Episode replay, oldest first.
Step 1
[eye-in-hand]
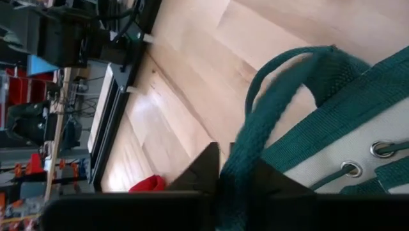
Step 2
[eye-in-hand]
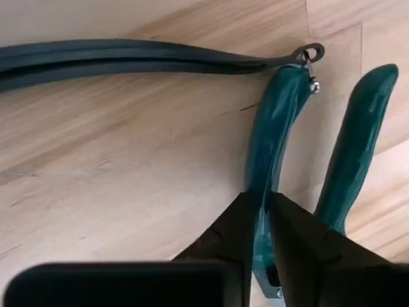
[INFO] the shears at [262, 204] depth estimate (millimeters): 107
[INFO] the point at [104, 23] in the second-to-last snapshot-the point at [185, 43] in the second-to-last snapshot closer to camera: point at [185, 43] in the second-to-last snapshot
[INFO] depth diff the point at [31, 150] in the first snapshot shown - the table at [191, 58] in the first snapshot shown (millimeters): 3298
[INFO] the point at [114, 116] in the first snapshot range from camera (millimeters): 453
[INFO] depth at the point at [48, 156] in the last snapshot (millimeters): 90
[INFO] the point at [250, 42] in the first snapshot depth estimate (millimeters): 208
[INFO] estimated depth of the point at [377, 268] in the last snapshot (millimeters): 35
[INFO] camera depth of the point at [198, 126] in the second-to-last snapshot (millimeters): 261
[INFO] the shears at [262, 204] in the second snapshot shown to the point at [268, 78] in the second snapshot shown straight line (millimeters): 46
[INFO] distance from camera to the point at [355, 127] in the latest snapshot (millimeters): 96
